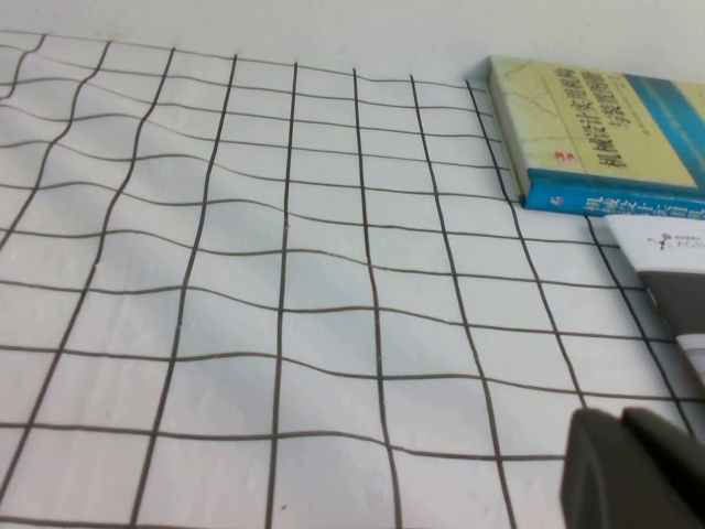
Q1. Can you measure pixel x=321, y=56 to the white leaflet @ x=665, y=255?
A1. 30 centimetres

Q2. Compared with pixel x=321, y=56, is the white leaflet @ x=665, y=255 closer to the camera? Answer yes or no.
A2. yes

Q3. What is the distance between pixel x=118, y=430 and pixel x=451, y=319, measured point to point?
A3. 16 centimetres

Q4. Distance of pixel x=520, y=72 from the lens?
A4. 52 centimetres

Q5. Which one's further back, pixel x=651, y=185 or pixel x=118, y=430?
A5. pixel x=651, y=185

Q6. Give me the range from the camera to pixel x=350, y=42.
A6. 52 centimetres

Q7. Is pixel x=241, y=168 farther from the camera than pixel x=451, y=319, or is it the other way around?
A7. pixel x=241, y=168

